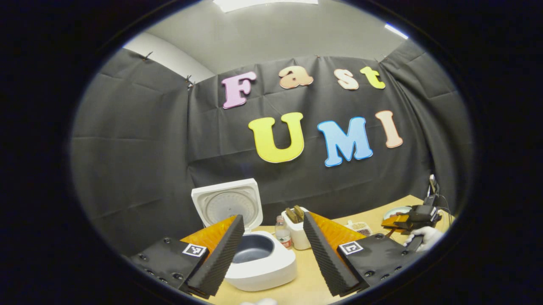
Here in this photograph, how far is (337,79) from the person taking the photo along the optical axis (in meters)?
0.81

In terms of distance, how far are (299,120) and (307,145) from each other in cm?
19.5

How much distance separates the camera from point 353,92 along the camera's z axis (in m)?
0.78

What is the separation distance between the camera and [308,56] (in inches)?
33.24

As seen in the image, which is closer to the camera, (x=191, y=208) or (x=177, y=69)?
(x=191, y=208)

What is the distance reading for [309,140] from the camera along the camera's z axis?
818 millimetres

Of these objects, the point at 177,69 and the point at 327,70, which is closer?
the point at 327,70

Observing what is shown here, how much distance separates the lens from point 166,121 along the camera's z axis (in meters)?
0.74

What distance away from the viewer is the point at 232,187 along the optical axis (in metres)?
0.46

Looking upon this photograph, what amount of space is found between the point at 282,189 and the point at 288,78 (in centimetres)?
92.1

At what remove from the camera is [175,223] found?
1.960 feet

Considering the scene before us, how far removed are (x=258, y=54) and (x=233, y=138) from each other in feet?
6.57

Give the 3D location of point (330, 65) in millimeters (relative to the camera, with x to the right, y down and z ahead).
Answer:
(484, -833, 806)

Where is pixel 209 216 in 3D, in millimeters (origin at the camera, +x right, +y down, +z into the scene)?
(-244, 280, 442)

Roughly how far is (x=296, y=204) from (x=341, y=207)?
310mm

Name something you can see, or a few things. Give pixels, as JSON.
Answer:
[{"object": "rice cooker", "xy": [254, 258]}]

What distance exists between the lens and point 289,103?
87.1 cm
